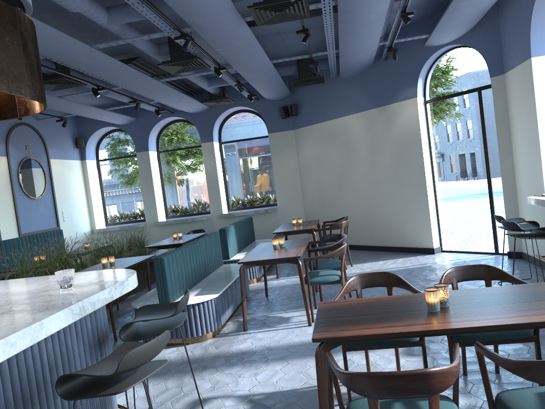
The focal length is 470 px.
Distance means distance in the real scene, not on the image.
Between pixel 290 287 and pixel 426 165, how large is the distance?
321 cm

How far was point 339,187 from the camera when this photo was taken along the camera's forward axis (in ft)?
31.9

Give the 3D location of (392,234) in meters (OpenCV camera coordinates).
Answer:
(2.23, 0.56, 8.77)

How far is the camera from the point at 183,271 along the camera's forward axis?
17.6 feet

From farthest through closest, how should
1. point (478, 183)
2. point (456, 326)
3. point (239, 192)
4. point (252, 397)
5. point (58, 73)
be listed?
point (239, 192) > point (478, 183) > point (58, 73) > point (252, 397) > point (456, 326)

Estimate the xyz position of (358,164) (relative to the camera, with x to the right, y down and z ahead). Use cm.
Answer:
(169, -78, 920)

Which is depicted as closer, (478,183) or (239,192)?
(478,183)

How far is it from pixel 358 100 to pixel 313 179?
2.09m

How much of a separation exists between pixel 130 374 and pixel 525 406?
1.73 meters

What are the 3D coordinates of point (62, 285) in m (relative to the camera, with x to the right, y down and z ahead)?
(-1.23, 0.47, 2.75)

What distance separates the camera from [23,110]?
3104 millimetres

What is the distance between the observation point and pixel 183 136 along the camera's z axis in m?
11.5

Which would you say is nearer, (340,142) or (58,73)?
(58,73)

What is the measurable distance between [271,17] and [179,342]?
3.65m

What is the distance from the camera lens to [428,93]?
801 cm

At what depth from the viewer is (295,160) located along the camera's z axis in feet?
35.0

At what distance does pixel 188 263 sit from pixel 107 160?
23.9 feet

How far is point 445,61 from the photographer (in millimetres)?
7683

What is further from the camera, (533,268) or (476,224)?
(476,224)

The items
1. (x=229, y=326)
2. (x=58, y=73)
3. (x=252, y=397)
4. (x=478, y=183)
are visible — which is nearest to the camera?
(x=252, y=397)

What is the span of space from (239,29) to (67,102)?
430cm

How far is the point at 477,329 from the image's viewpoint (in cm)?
227

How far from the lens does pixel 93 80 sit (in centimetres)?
809
